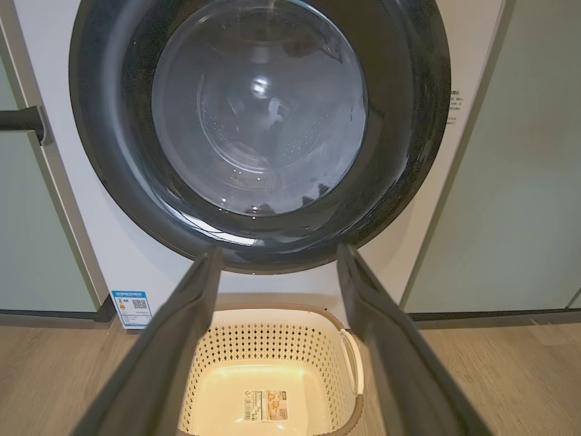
camera depth of point (23, 319) (centimetres): 67.0
farther from camera (point (281, 329) vs point (328, 120)): point (281, 329)
point (440, 263) depth value (centimetres): 56.9
far object point (69, 194) vs point (517, 361): point (517, 361)
point (236, 365) z distance from camera (centimetres): 59.8
distance point (236, 365) to point (69, 194) (centimetres): 44.0
point (440, 263) / point (517, 361) distance (centimetres): 32.7
